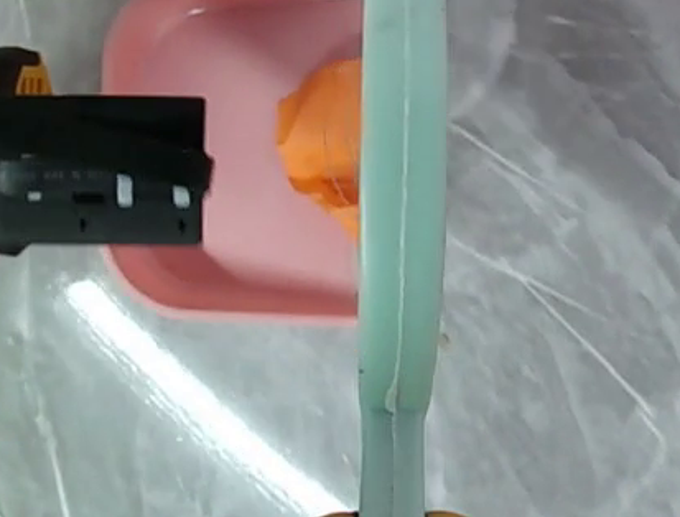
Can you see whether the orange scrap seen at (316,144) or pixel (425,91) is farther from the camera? the orange scrap seen at (316,144)
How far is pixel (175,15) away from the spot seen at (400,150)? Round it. 24 centimetres
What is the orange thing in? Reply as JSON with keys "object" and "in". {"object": "orange thing", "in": "pink tray"}
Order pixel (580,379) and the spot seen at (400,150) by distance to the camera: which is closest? the spot seen at (400,150)
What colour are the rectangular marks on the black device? Mostly white
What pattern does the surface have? Grey marble with white veins
